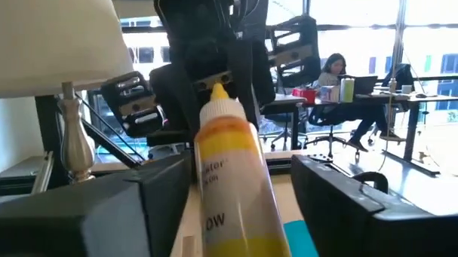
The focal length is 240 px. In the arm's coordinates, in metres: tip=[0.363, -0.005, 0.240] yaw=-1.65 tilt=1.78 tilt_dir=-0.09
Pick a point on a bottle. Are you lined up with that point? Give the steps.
Bottle: at (228, 174)
Spot straight below the gripper: (244, 162)
Error right in the picture ≈ -0.008 m
Error up in the picture ≈ -0.005 m
Picture right, in the arm's axes = (cos(yaw), sin(yaw)) = (cos(-1.65), sin(-1.65)) = (-0.079, -0.997)
Picture up, in the arm's axes = (-sin(yaw), cos(yaw)) = (0.997, -0.079)
Move = error right × picture right + error up × picture up = -0.008 × (-0.079, -0.997) + (-0.005) × (0.997, -0.079) = (-0.004, 0.008) m
Target = tip + move = (0.363, -0.005) + (-0.004, 0.008) = (0.359, 0.003) m
Distance to move = √((-0.004)² + 0.008²) = 0.009 m
Lined up (within 0.02 m)? 0.009 < 0.02, so yes
